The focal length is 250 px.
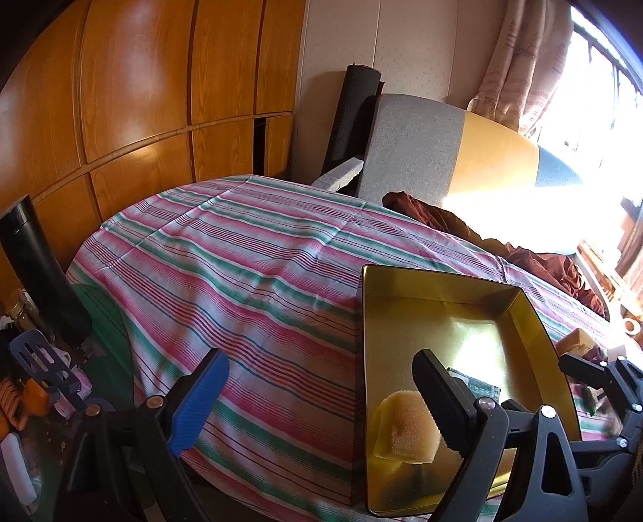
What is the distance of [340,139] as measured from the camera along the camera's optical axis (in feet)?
3.350

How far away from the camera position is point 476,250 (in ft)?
1.543

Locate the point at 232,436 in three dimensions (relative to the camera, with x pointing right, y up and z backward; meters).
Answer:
(-0.081, -0.144, -0.185)

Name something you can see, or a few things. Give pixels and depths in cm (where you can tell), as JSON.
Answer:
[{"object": "sponge", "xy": [405, 425], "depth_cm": 14.8}, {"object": "blue spatula", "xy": [39, 361]}, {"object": "box", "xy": [476, 386]}, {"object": "black flask", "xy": [35, 273]}, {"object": "striped tablecloth", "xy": [241, 261], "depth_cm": 38.0}, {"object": "tray", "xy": [443, 282], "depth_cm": 31.9}]

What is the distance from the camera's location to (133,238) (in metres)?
0.404

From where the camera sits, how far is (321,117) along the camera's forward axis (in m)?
1.163

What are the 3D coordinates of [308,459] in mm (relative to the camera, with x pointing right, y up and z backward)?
(-10, -159, -177)

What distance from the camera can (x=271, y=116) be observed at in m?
1.000

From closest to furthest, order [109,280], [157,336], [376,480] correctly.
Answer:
[376,480]
[157,336]
[109,280]

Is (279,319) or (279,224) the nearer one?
(279,319)

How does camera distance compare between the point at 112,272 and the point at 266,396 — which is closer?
the point at 266,396

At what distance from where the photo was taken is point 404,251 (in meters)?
0.436

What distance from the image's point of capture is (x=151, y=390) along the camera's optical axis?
7.74 inches

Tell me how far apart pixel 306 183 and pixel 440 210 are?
3.258 ft

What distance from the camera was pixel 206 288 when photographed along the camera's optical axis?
0.310m

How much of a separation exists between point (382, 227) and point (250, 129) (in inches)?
33.28

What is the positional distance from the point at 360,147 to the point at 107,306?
1126 millimetres

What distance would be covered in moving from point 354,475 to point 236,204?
549 mm
